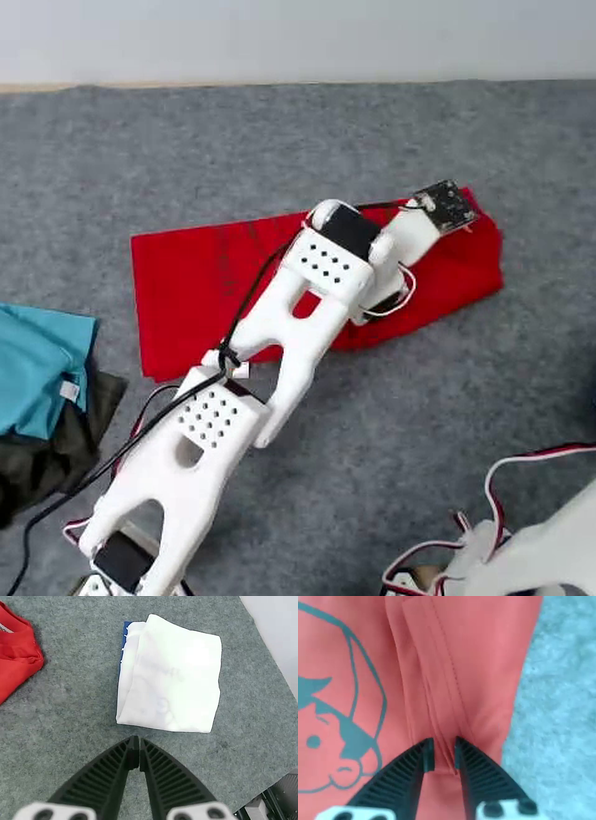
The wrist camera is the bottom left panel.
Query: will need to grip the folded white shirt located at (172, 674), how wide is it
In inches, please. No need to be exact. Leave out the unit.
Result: 6
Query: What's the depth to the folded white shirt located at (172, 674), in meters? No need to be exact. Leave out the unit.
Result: 0.30
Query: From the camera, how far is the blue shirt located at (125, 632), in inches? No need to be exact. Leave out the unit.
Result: 14
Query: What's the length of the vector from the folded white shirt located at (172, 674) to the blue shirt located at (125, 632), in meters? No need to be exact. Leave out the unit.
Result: 0.11
